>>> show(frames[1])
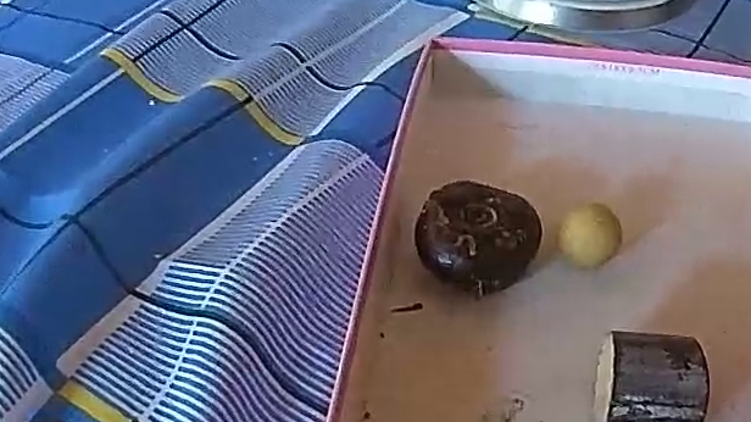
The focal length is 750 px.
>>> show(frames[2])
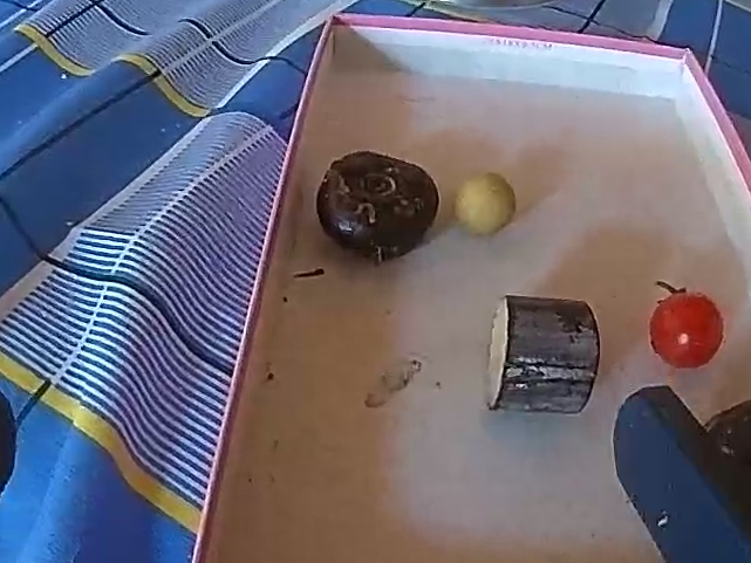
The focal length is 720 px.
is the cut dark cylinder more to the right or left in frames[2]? right
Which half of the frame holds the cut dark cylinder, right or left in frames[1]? right
